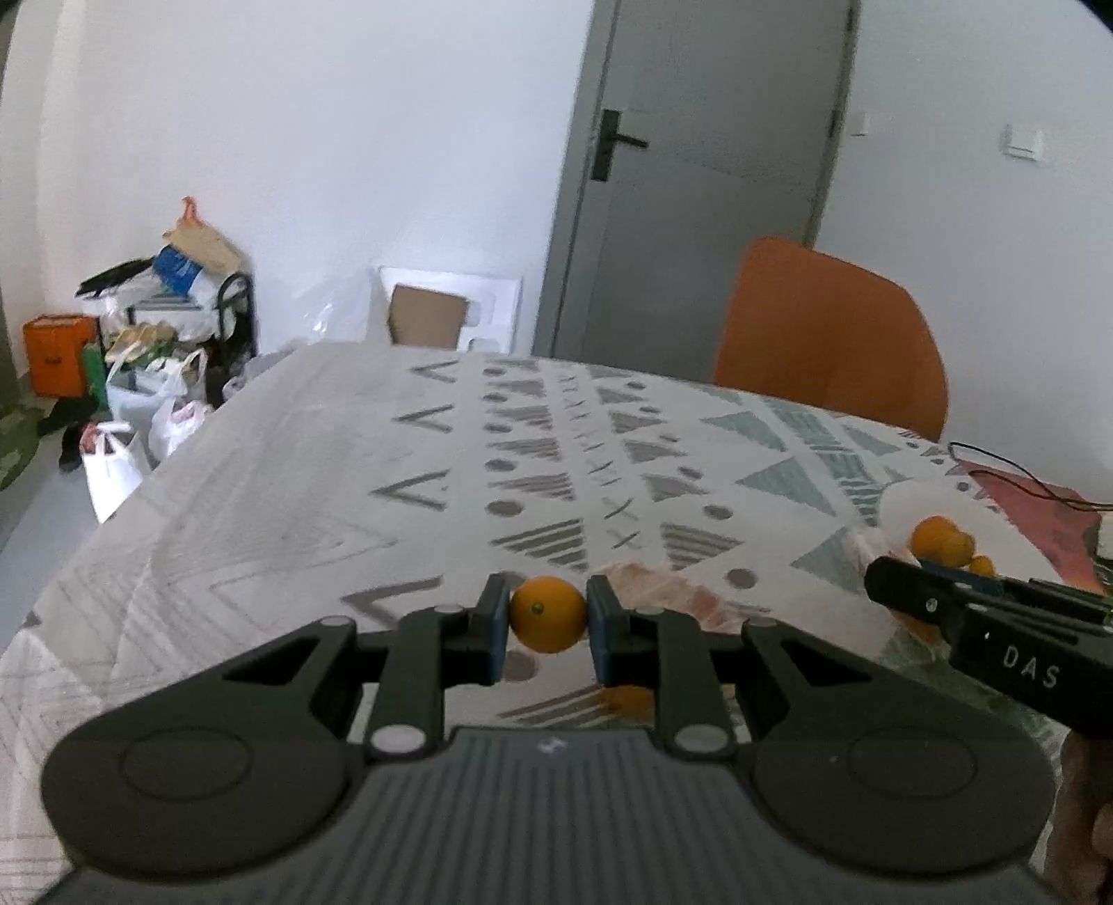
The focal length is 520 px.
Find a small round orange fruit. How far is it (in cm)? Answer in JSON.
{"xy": [548, 613], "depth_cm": 13.1}
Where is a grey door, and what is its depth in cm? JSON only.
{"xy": [703, 175], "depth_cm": 142.6}
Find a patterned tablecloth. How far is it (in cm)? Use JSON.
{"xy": [293, 488], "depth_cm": 26.9}
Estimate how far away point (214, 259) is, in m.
1.31
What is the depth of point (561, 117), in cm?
132.7
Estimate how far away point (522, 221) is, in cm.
150.3
